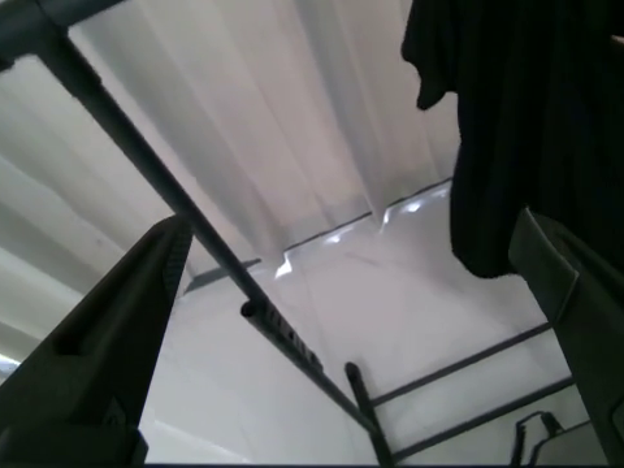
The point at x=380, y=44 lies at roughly 1.12 m from the camera.
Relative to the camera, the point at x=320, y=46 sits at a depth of 1.08 m.
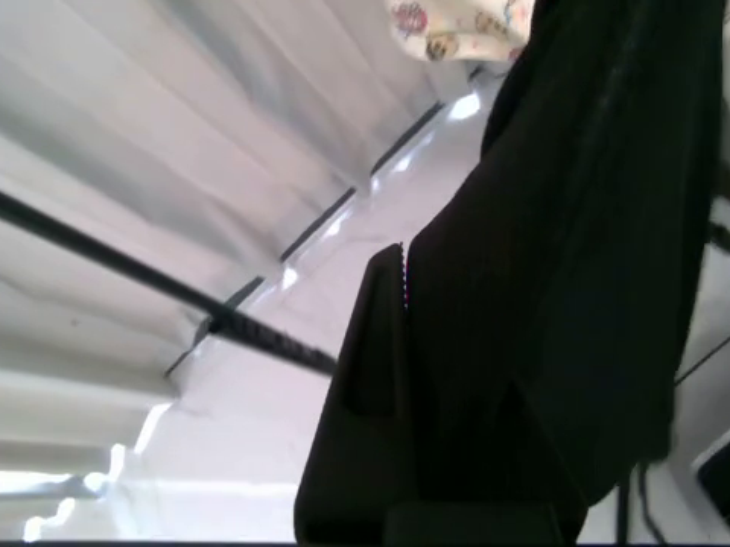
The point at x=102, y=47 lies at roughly 1.01 m from the camera.
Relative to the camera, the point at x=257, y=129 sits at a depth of 1.32 m.
